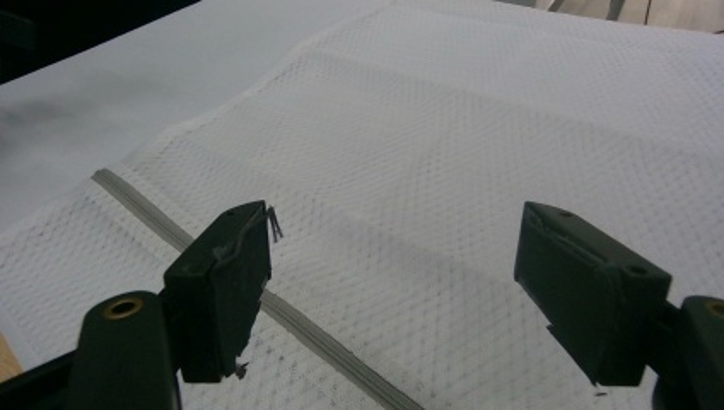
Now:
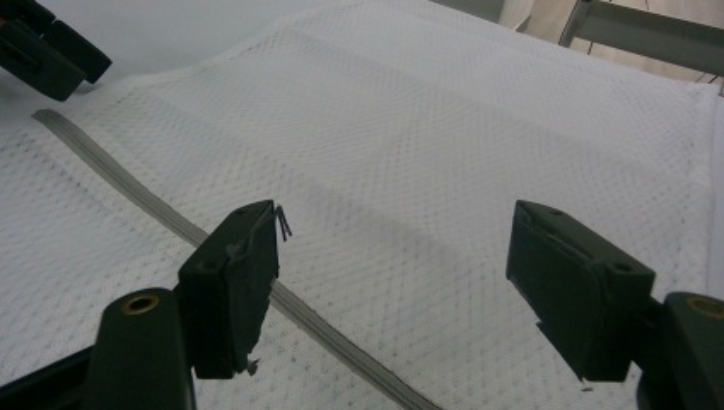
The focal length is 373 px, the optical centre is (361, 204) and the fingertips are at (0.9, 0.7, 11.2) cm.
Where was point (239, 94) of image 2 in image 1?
[269, 128]
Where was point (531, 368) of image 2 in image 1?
[565, 395]
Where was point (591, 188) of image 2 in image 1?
[647, 187]
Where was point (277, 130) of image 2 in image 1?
[306, 162]
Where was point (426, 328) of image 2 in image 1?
[463, 364]
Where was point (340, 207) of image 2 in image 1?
[371, 238]
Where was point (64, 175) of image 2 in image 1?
[120, 231]
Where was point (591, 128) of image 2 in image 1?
[645, 114]
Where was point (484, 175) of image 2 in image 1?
[521, 185]
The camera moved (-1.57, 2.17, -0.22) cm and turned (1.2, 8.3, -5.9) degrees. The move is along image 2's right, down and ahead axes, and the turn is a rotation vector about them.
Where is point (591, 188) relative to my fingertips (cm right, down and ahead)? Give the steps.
Match in image 1: (647, 187)
Lens distortion: small
With the camera's turn undone = (647, 187) rotated by (-1.2, -8.3, 5.9) degrees = (569, 220)
Shift in y = 220 - 188 = 32 px
Pixels from centre = 220 - 204 = 16 px
Depth = (focal length × move down - pixels from centre × move ahead) / shift = (373 × 2.17 - 16 × (-0.22)) / 32 = (809.41 - (-3.52)) / 32 = 812.93 / 32 = 25.4 cm
Right of the camera = (x - centre x) × depth / focal length = (591 - 361) × 25.4 / 373 = 15.7 cm
Down from the camera = (y - centre y) × depth / focal length = (188 - 204) × 25.4 / 373 = -1.1 cm
Offset = (right, down, depth) - fingertips = (15.7, -1.1, 25.4) - (0.9, 0.7, 11.2) = (14.8, -1.8, 14.2) cm
Is that point where the fingertips would close? no
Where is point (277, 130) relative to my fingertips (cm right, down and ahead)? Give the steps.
Match in image 1: (306, 162)
Lens distortion: small
With the camera's turn undone = (306, 162) rotated by (-1.2, -8.3, 5.9) degrees = (254, 160)
Shift in y = 160 - 130 = 30 px
Pixels from centre = 160 - 204 = -44 px
Depth = (focal length × move down - pixels from centre × move ahead) / shift = (373 × 2.17 - (-44) × (-0.22)) / 30 = (809.41 - 9.68) / 30 = 799.73 / 30 = 26.7 cm
Right of the camera = (x - centre x) × depth / focal length = (277 - 361) × 26.7 / 373 = -6.0 cm
Down from the camera = (y - centre y) × depth / focal length = (130 - 204) × 26.7 / 373 = -5.3 cm
Offset = (right, down, depth) - fingertips = (-6.0, -5.3, 26.7) - (0.9, 0.7, 11.2) = (-6.9, -6.0, 15.5) cm
Is that point where the fingertips would close? no
